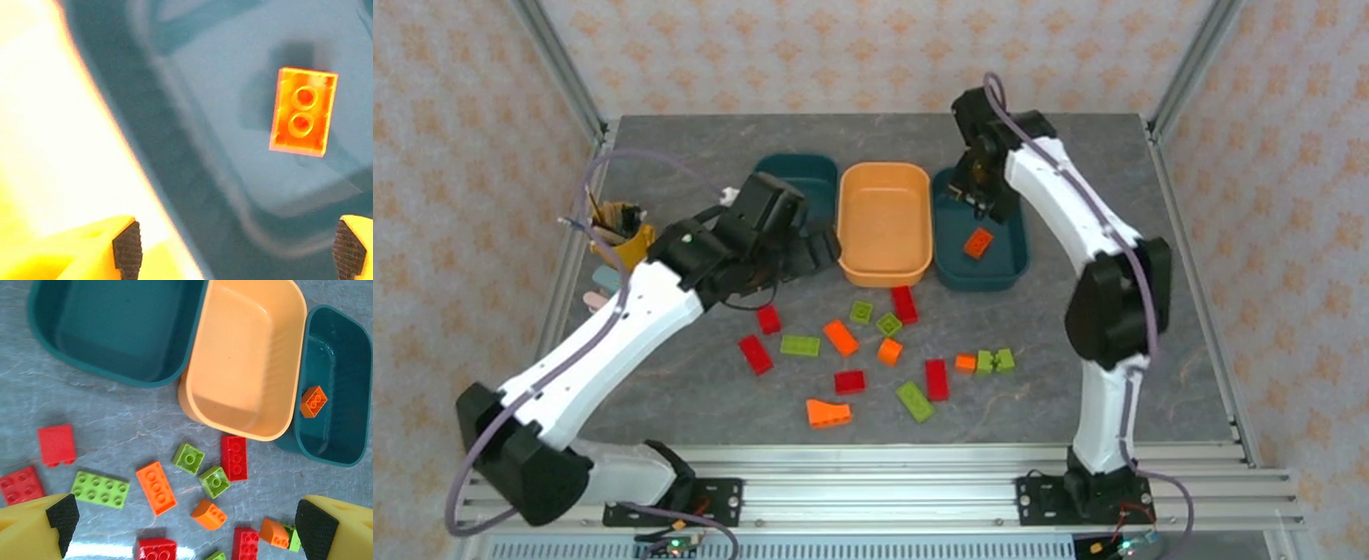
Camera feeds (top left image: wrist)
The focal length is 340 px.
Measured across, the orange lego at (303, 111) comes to 3.3 cm.
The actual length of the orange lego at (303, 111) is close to 5.0 cm.
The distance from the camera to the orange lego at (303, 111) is 20.1 cm.
